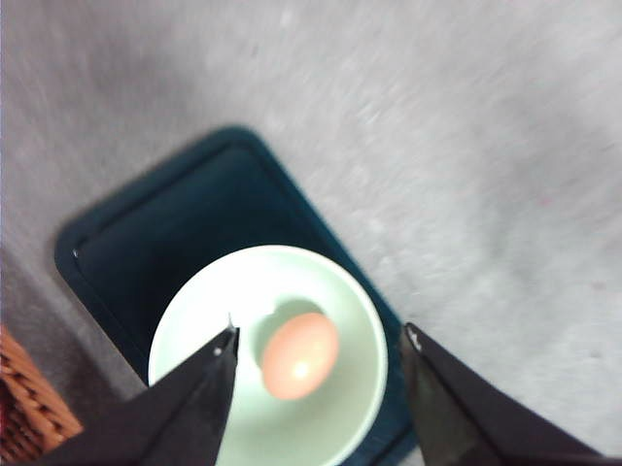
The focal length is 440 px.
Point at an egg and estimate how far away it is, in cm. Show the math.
Location: (298, 358)
Opposite edges: (271, 393), (327, 318)
Size in pixels = √((327 - 271)² + (393 - 318)²) = 94 px
True size ≈ 6.2 cm
Depth = focal length · true size / size in pixels = 440 · 6.2 / 94 = 29.0 cm
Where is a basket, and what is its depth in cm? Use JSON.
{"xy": [37, 421], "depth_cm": 22.3}
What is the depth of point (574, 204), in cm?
39.0
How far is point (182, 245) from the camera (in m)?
0.31
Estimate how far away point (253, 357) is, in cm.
31.0
